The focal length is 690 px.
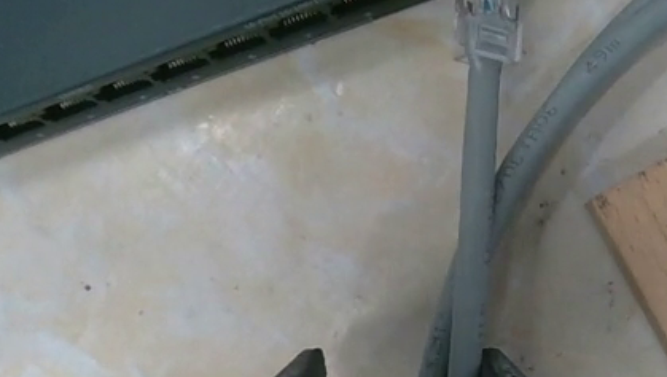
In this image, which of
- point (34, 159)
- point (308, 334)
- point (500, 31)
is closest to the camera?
point (500, 31)

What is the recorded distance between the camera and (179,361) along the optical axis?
0.17 meters

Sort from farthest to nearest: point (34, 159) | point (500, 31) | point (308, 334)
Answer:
point (34, 159), point (308, 334), point (500, 31)

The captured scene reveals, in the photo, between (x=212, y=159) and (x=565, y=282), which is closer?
(x=565, y=282)

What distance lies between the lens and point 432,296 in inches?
6.14

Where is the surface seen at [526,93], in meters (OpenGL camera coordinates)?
(0.043, 0.021, -0.154)

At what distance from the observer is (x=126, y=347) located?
177 mm

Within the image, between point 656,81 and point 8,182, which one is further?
point 8,182

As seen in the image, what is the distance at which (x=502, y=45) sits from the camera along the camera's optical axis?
143 millimetres

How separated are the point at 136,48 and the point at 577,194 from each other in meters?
0.10

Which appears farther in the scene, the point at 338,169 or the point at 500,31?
the point at 338,169

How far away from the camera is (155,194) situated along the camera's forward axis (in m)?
0.18

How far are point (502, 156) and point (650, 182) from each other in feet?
0.11

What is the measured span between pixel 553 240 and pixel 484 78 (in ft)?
0.13

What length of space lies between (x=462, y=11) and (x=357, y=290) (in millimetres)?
66

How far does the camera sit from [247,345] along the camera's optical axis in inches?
6.61

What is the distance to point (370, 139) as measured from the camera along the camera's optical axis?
163 millimetres

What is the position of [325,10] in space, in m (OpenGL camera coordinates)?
(-0.001, 0.037, -0.152)

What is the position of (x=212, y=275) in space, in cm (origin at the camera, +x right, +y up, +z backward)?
(-2.9, -2.2, -17.2)

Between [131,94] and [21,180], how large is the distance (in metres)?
0.04

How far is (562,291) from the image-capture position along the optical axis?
0.485 feet

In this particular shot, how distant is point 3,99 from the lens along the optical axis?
163 mm
